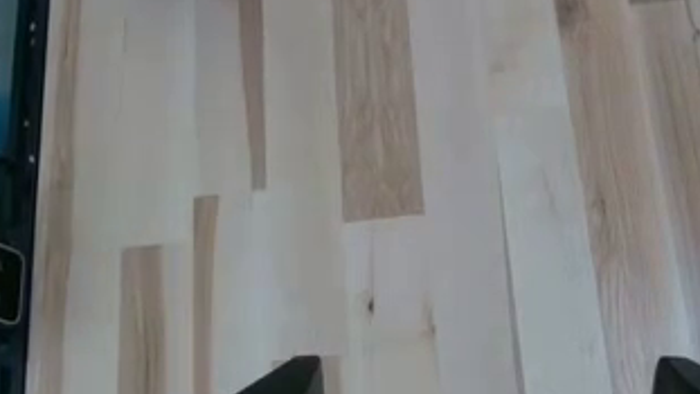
* **depth of the spot at (280,187):** 17 inches
* **depth at the spot at (383,199):** 16 inches
* **the spot at (530,156) distance to camera:** 16 inches
* **viewer distance to the spot at (147,118):** 18 inches
* **the spot at (570,131) z-depth:** 16 inches
* **range to the spot at (57,305):** 17 inches
* **depth reading for the spot at (496,284):** 15 inches
